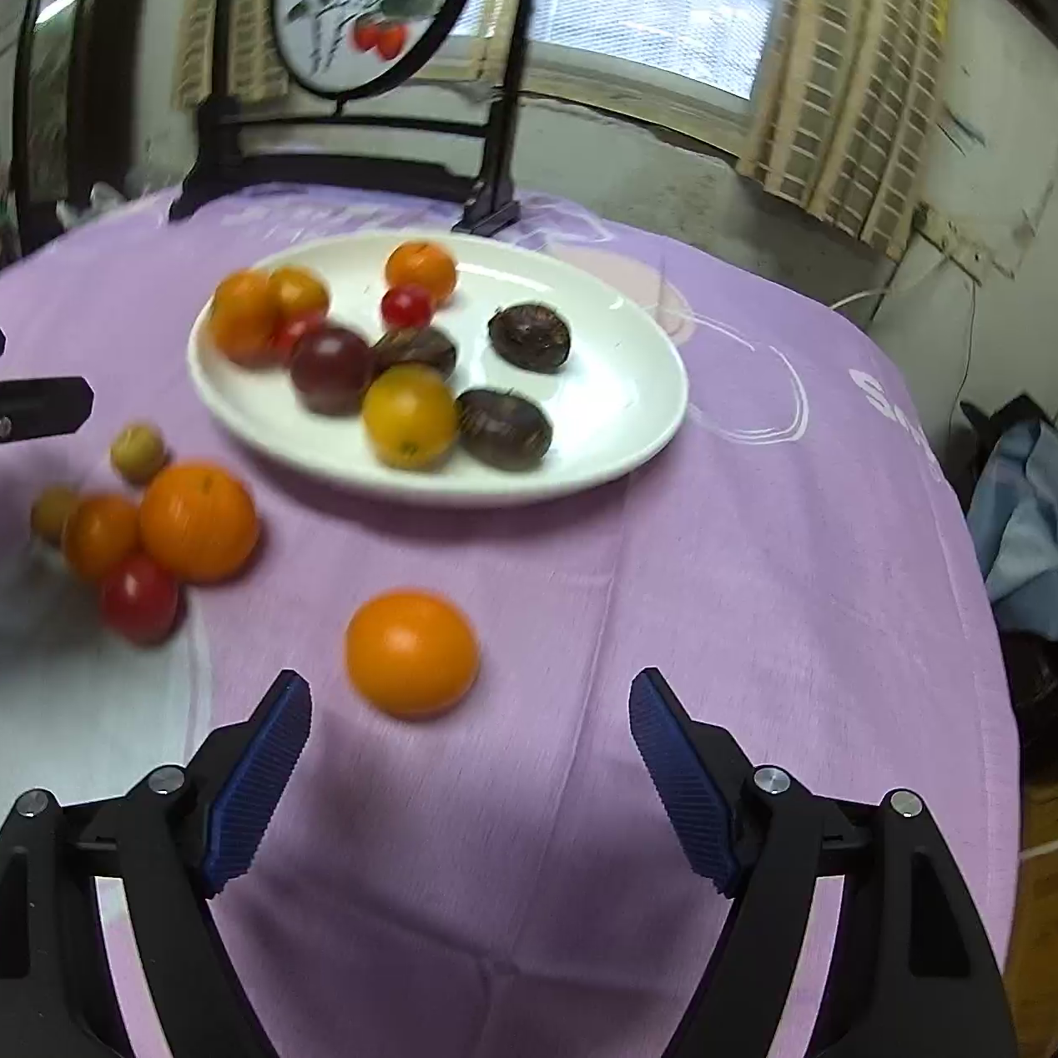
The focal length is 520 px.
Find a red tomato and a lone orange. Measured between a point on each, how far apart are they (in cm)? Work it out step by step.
Red tomato: at (138, 597), depth ~ 13.8 cm
Lone orange: at (410, 652), depth ~ 13.5 cm
Gap across the image ~ 9.0 cm
Depth gap = 13.8 - 13.5 = 0.3 cm
Distance = sqrt(gap across the image**2 + depth gap**2) = sqrt(9.0**2 + 0.3**2) = 9.0 cm
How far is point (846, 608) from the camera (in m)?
0.19
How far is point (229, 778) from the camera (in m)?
0.07
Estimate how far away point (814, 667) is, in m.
0.17
